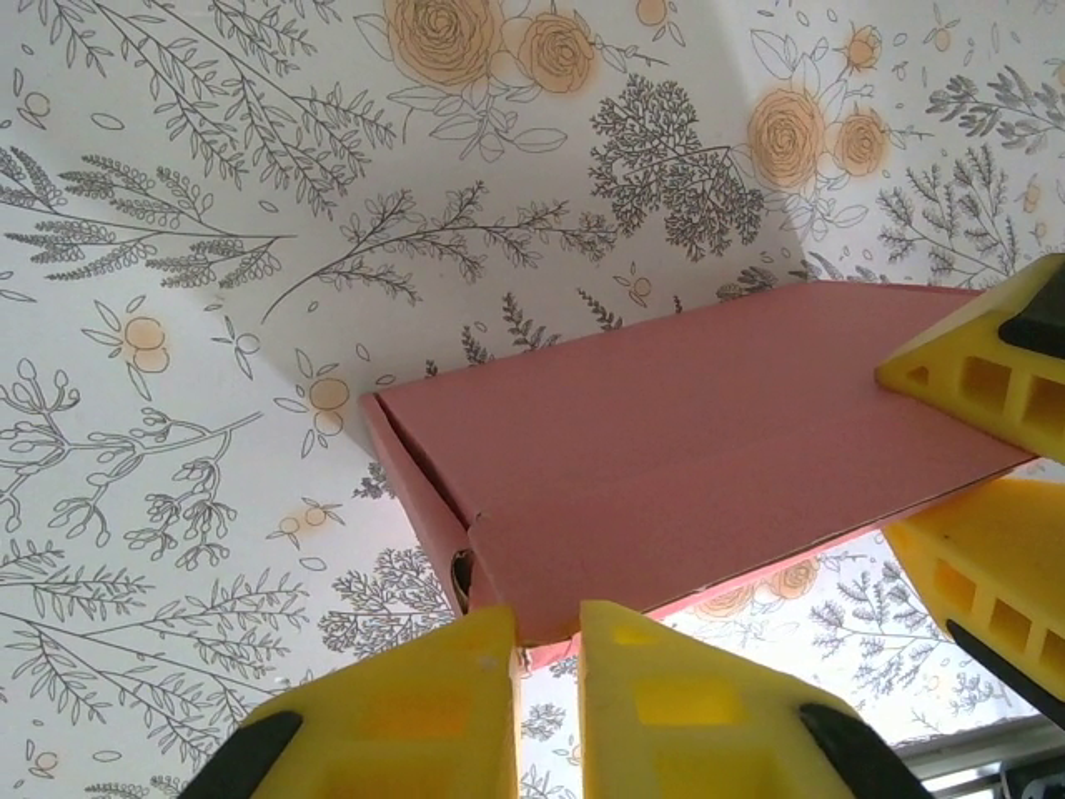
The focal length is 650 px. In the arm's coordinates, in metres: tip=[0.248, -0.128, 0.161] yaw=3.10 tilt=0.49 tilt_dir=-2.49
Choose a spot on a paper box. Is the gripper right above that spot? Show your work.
Paper box: at (644, 465)
Going straight down, the gripper lands at: (506, 585)
Error right in the picture ≈ 0.037 m
Error up in the picture ≈ 0.014 m
Picture right, in the arm's axes = (cos(yaw), sin(yaw)) = (cos(3.10), sin(3.10)) = (-0.999, 0.042)
Picture up, in the arm's axes = (-sin(yaw), cos(yaw)) = (-0.042, -0.999)
Move = error right * picture right + error up * picture up = 0.037 * (-0.999, 0.042) + 0.014 * (-0.042, -0.999) = (-0.038, -0.012) m
Goal = tip + move = (0.248, -0.128) + (-0.038, -0.012) = (0.210, -0.140) m
Length of the move = sqrt((-0.038)^2 + (-0.012)^2) = 0.040 m
Lined up (within 0.02 m)? 0.040 >= 0.02, so no
